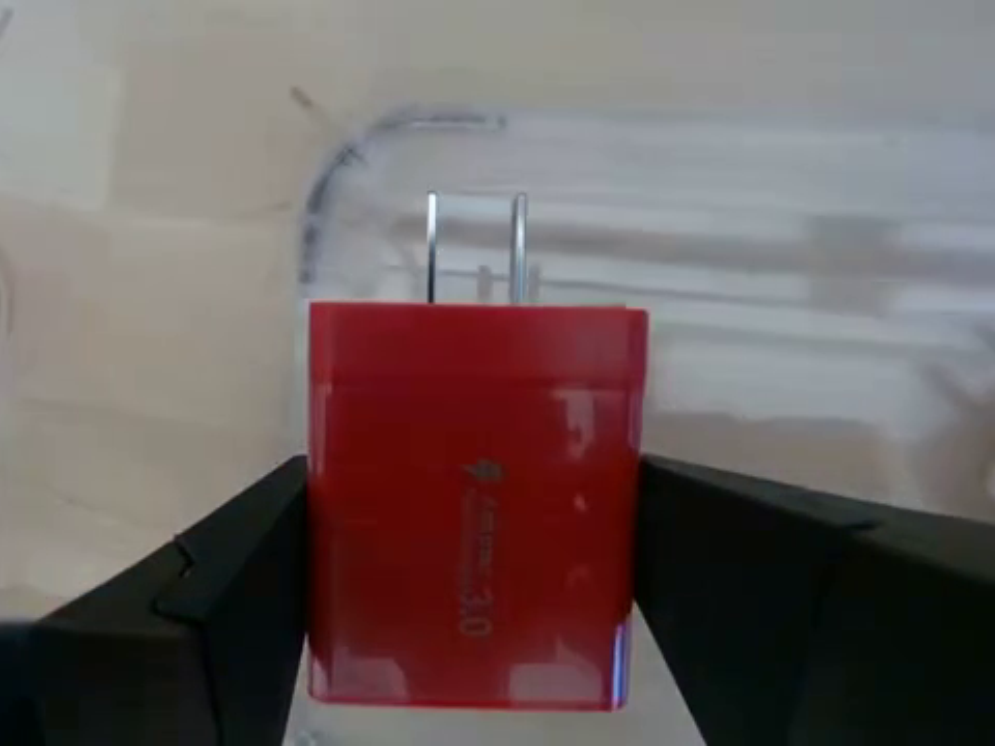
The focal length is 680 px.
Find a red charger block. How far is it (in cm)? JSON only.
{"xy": [477, 396], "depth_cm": 8.4}
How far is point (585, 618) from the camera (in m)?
0.085
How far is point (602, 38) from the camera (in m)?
0.136
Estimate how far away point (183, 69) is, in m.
0.153
